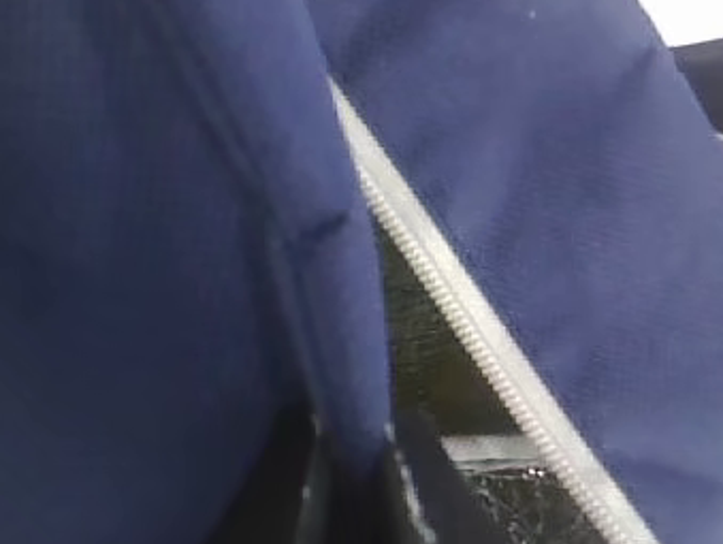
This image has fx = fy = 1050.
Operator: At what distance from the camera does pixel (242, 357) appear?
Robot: From the viewpoint of this photo, pixel (242, 357) is 0.11 meters away.
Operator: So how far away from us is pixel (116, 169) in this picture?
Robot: The estimated depth of pixel (116, 169) from the camera is 0.10 meters.
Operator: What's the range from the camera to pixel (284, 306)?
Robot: Pixel (284, 306) appears at a camera distance of 0.11 meters.
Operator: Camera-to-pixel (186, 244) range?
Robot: The camera sees pixel (186, 244) at a depth of 0.11 meters.
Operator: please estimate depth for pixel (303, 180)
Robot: Seen from the camera, pixel (303, 180) lies at a depth of 0.10 meters.
